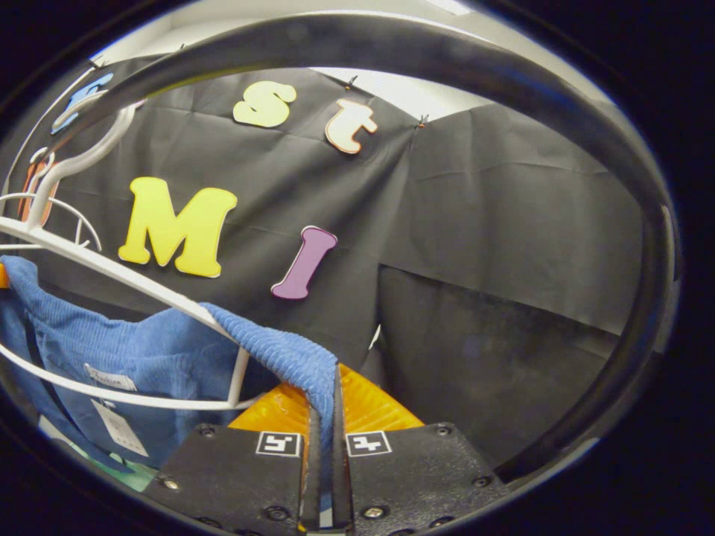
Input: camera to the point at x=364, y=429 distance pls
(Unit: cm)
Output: 6.9 cm
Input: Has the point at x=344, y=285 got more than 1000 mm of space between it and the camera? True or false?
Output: false
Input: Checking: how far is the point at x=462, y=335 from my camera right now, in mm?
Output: 553 mm
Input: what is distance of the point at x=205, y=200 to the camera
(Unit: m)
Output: 0.567 m
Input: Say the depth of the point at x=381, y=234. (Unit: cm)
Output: 89.1 cm
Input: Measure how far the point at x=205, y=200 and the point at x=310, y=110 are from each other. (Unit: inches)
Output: 21.1 in
